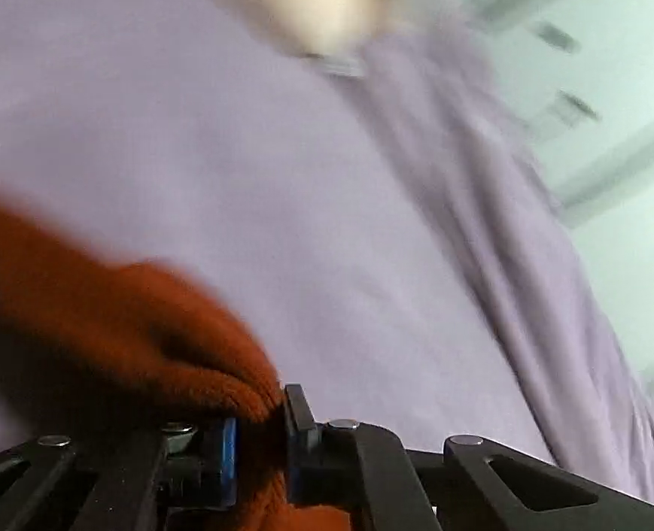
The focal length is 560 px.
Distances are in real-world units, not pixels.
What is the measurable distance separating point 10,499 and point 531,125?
2155 mm

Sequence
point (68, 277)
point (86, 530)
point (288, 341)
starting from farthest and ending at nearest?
point (288, 341)
point (68, 277)
point (86, 530)

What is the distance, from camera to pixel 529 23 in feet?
6.333

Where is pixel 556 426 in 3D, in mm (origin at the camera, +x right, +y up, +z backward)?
(295, -199, -648)

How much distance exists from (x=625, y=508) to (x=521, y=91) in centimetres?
214.7

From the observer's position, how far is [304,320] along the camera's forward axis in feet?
1.055

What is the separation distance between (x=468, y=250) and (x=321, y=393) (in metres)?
0.434

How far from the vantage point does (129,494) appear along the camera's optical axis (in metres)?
0.074

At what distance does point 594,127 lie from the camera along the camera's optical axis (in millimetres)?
1888

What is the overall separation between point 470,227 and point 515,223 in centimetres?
7.4

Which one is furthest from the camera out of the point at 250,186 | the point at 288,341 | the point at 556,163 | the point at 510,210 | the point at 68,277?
the point at 556,163

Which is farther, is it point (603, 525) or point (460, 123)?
point (460, 123)

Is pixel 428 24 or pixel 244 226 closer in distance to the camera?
pixel 244 226

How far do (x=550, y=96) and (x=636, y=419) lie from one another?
1447mm

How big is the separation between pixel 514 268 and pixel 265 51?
408 mm

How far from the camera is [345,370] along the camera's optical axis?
0.334 metres

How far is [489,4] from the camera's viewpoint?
6.505ft

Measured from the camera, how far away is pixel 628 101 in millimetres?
1821

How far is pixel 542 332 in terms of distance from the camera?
0.680 metres

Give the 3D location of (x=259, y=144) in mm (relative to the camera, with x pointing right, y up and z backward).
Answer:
(-47, 86, -390)

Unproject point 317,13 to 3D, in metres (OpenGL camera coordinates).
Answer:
(-0.005, 0.280, -0.580)

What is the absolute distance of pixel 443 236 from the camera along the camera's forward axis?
0.681m

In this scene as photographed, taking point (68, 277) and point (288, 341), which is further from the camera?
point (288, 341)
